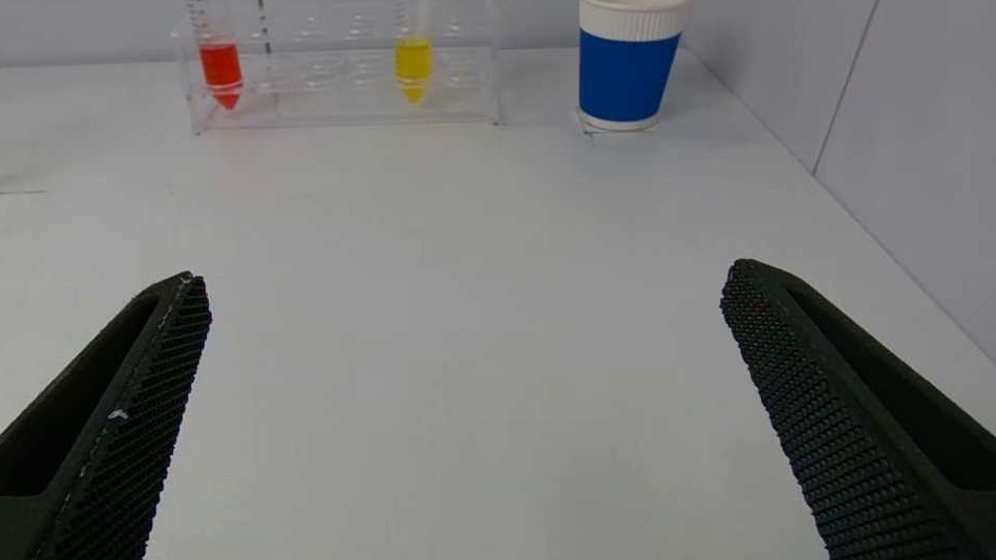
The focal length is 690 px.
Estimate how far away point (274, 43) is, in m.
0.665
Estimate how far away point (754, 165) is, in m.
0.457
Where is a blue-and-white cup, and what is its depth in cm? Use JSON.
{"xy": [634, 6], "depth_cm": 44.3}
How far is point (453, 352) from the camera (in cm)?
32.2
